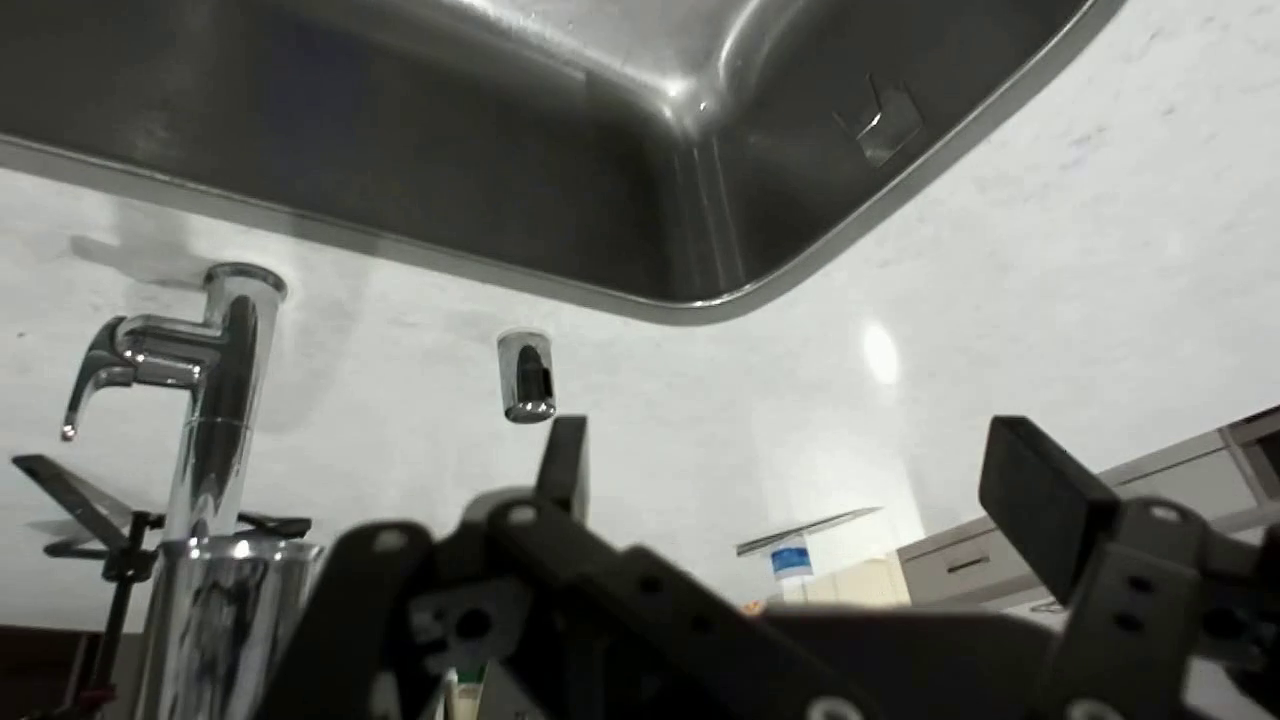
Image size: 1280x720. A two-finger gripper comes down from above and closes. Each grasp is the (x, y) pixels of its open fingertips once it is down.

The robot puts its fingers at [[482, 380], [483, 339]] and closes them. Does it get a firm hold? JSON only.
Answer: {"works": false, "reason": "misses"}

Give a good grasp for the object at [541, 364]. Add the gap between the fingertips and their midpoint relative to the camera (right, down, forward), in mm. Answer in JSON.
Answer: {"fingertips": [[489, 384], [563, 377]], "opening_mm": 59, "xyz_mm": [-95, 16, 588]}

